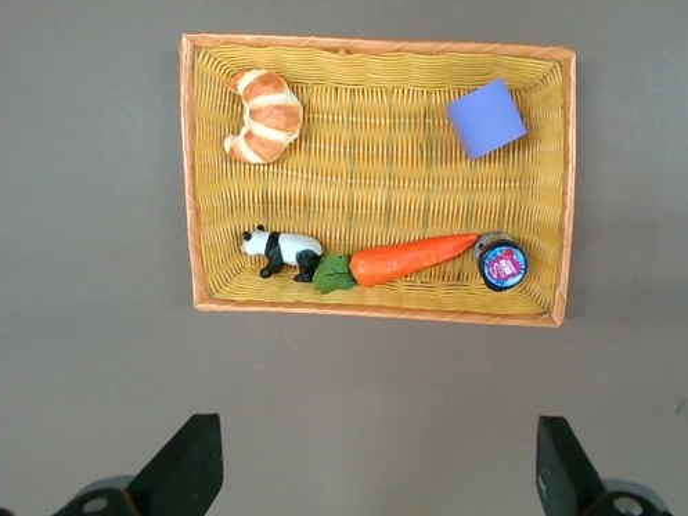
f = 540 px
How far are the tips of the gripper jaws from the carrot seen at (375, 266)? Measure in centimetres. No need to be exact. Something like 43 cm.
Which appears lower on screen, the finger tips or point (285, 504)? Point (285, 504) is lower in the picture.
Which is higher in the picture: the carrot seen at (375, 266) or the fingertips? The carrot seen at (375, 266) is higher in the picture.
